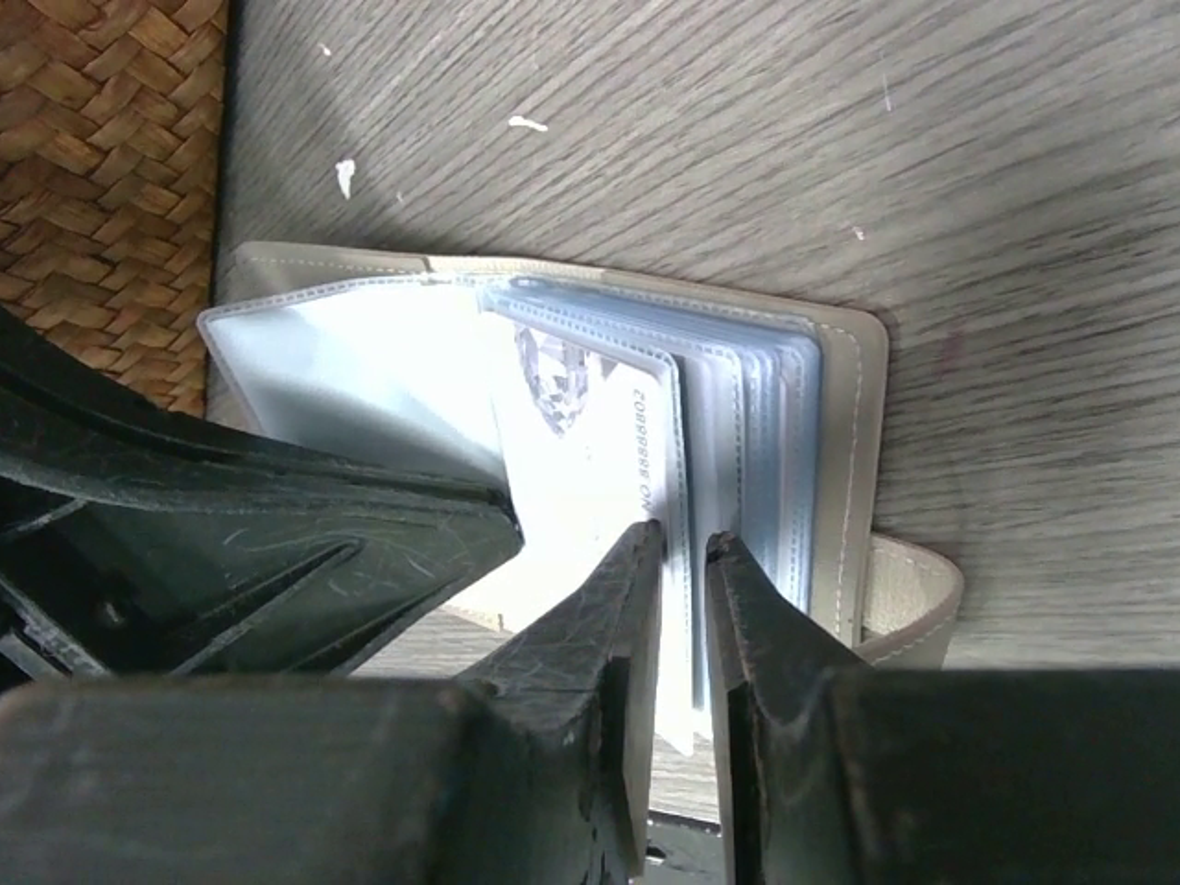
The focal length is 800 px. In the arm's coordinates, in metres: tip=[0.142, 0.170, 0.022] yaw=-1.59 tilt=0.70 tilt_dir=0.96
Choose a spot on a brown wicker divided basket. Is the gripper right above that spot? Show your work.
Brown wicker divided basket: pixel (74, 100)
Where the gripper would land: (694, 539)
Error right in the image ≈ -0.146 m
Error up in the image ≈ 0.073 m
Image right, in the arm's axes = (cos(yaw), sin(yaw)) = (cos(-1.59), sin(-1.59)) = (-0.019, -1.000)
Image up, in the arm's axes = (-sin(yaw), cos(yaw)) = (1.000, -0.019)
Move = error right × image right + error up × image up = -0.146 × (-0.019, -1.000) + 0.073 × (1.000, -0.019) = (0.076, 0.145) m
Goal = tip + move = (0.142, 0.170) + (0.076, 0.145) = (0.218, 0.315) m
Distance to move = √(0.076² + 0.145²) = 0.164 m
Lined up (within 0.02 m)? 0.164 ≥ 0.02, so no
